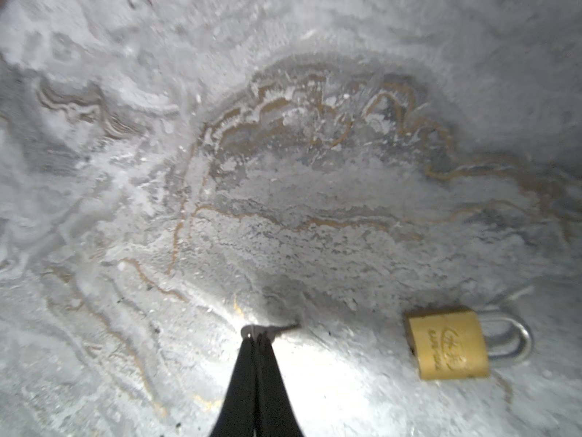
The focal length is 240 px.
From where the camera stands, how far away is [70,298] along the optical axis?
13.6 cm

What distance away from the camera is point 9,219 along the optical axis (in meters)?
0.138

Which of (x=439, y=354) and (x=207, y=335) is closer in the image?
(x=439, y=354)

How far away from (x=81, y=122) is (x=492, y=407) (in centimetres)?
24.6

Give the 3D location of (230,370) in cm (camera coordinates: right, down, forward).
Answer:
(-3.3, 7.6, 12.8)

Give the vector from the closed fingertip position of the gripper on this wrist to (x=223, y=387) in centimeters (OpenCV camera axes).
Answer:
(-2.2, 3.7, 3.5)

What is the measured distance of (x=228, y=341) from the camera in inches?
5.02

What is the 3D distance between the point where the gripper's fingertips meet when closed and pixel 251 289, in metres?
0.034

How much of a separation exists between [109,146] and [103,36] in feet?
0.196

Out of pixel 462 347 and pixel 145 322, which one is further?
pixel 145 322

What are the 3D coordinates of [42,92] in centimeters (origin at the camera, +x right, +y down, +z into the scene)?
(-15.7, -7.5, 13.1)

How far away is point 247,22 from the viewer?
0.118m

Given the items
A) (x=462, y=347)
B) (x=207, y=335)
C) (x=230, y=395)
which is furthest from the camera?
(x=207, y=335)

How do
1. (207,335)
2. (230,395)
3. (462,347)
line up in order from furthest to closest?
(207,335)
(462,347)
(230,395)

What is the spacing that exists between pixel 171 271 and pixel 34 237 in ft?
0.336

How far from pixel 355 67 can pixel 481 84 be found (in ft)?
0.165

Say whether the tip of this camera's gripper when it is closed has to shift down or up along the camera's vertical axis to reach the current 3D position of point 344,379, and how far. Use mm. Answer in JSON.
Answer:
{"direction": "down", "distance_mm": 23}

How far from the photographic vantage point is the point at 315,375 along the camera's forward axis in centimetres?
12.4

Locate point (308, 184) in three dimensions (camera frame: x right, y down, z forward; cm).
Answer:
(0.7, -1.5, 11.9)

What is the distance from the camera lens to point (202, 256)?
126mm

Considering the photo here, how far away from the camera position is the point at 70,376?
139 mm

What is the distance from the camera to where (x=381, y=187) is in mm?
117

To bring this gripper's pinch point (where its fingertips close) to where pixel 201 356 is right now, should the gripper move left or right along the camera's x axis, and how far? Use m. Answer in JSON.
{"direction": "left", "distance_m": 0.035}

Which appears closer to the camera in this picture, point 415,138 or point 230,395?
point 230,395

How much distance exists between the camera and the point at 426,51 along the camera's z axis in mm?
112

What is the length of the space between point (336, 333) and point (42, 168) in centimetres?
19.8

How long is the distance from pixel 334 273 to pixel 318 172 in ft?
0.150
